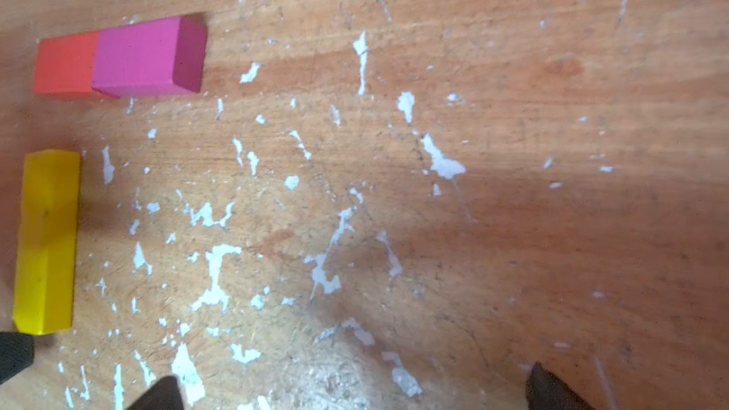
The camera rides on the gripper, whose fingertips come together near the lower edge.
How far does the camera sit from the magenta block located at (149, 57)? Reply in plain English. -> The camera sees the magenta block located at (149, 57) at a depth of 0.166 m.
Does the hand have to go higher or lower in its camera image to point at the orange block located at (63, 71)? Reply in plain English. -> To point right at the orange block located at (63, 71), the image-frame shift for the gripper is up.
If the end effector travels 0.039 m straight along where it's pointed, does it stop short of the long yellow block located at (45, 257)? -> Yep
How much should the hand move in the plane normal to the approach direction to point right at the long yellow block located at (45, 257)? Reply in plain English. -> Aligning the claw with the long yellow block located at (45, 257) in the gripper's frame takes 0.166 m left and 0.028 m down.
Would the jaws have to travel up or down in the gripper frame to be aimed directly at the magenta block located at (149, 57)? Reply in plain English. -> To aim directly at the magenta block located at (149, 57), the end effector must shift, in its own frame, up.
